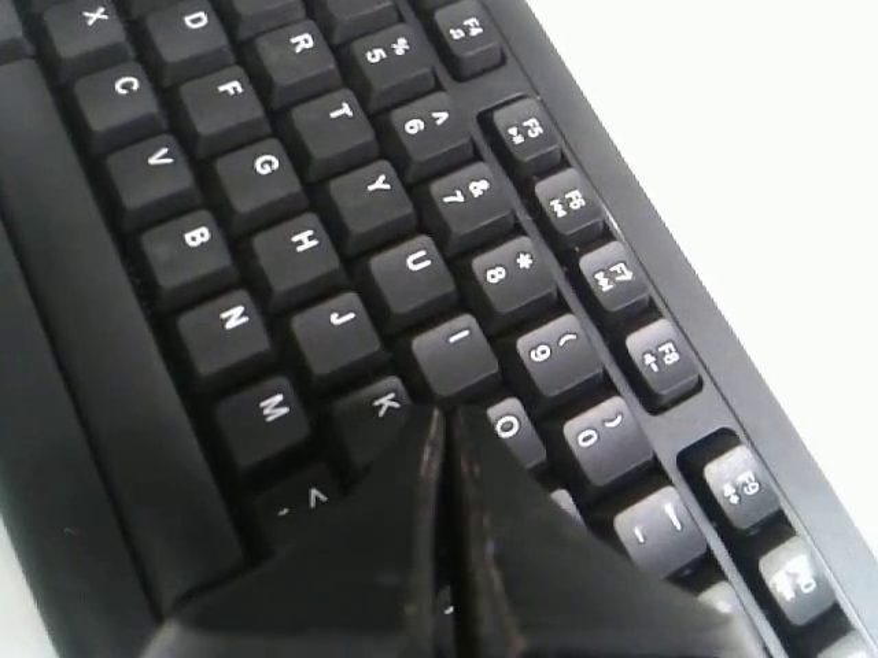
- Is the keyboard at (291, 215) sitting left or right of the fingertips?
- Left
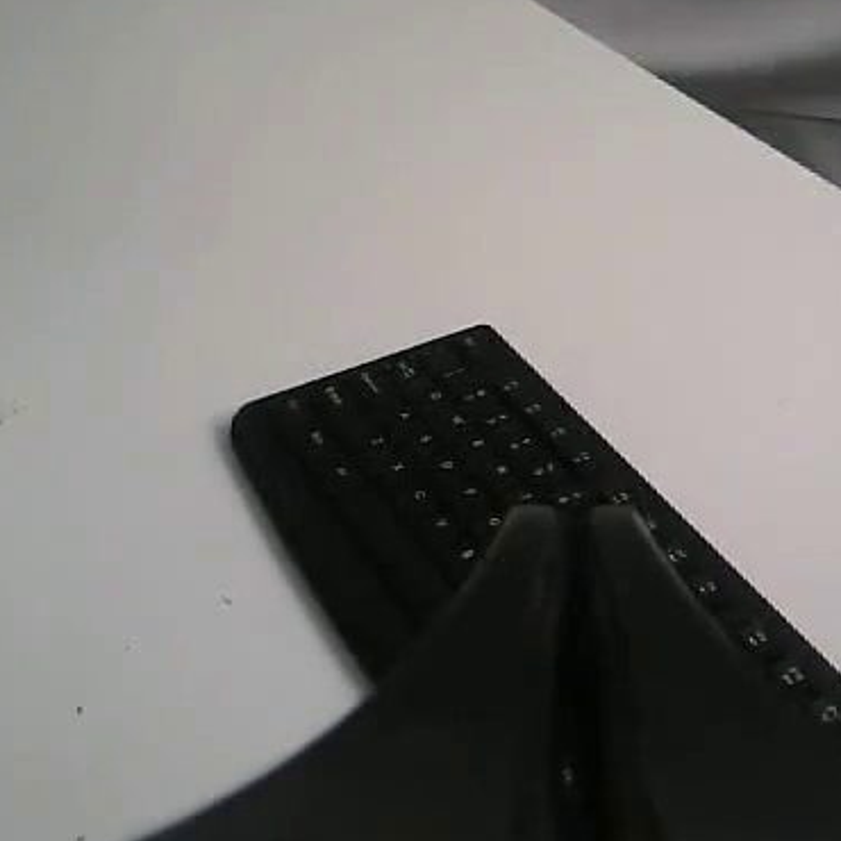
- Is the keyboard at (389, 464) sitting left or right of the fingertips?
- Left
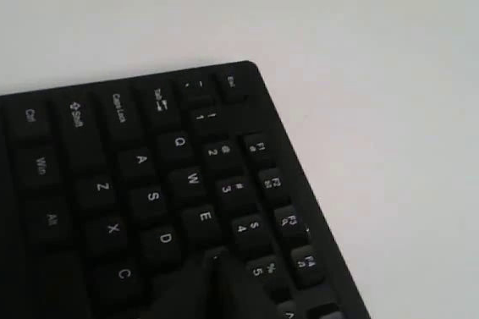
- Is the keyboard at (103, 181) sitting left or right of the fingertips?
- Left
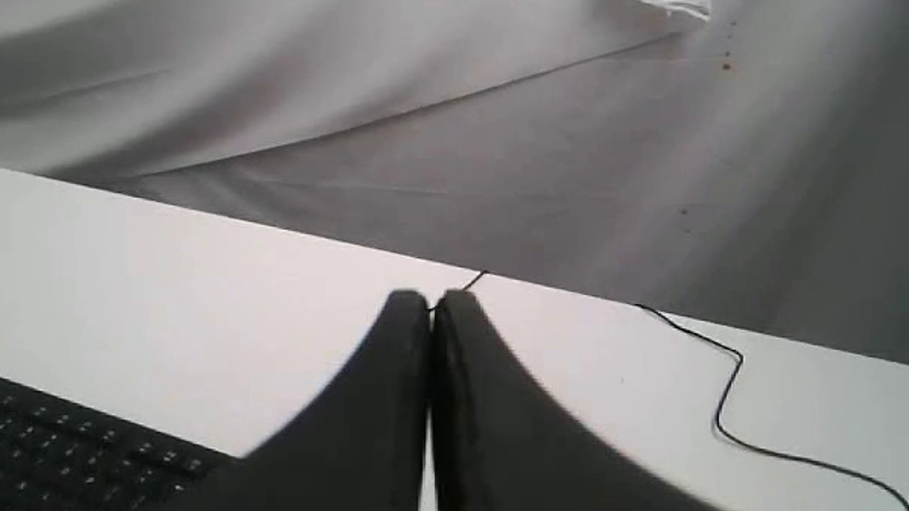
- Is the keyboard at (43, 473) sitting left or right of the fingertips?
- Left
